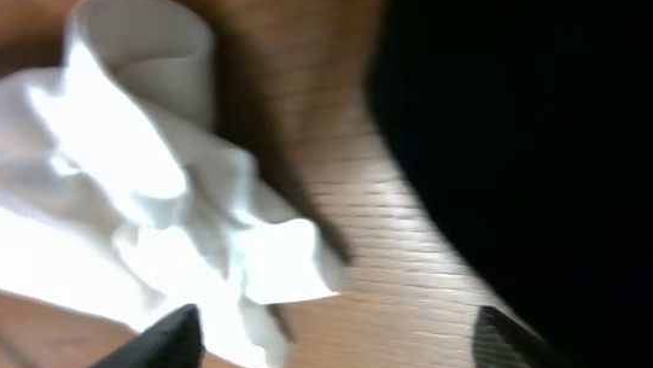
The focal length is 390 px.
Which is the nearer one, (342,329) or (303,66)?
(303,66)

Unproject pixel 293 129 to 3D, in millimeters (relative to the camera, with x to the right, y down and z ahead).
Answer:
(-8, -13, 98)

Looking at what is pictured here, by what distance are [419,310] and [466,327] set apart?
1.4 centimetres

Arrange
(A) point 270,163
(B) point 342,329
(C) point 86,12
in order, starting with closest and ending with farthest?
(C) point 86,12 → (A) point 270,163 → (B) point 342,329

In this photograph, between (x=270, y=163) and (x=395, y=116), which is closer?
(x=395, y=116)

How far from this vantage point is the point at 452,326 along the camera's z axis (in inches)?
4.43

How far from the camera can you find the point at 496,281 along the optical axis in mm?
96

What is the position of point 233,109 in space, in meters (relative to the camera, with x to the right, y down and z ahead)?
(-0.024, -0.019, 0.103)

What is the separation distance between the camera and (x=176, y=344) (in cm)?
8.1

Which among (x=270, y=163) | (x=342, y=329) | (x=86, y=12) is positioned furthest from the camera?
(x=342, y=329)

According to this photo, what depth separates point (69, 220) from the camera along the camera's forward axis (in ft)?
0.361

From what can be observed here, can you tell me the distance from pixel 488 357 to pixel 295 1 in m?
0.087

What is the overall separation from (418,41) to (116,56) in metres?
0.063

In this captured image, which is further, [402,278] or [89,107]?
[402,278]

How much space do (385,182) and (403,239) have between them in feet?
0.058

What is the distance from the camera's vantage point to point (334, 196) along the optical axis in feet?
0.341

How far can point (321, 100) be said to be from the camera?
0.089 metres

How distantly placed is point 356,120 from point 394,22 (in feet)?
0.074

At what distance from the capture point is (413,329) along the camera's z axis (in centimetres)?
12.2

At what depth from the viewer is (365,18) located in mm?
75

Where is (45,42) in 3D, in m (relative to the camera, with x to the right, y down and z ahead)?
(-0.085, -0.043, 0.121)

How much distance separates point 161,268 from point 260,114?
54 millimetres

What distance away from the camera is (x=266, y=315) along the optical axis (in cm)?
14.4
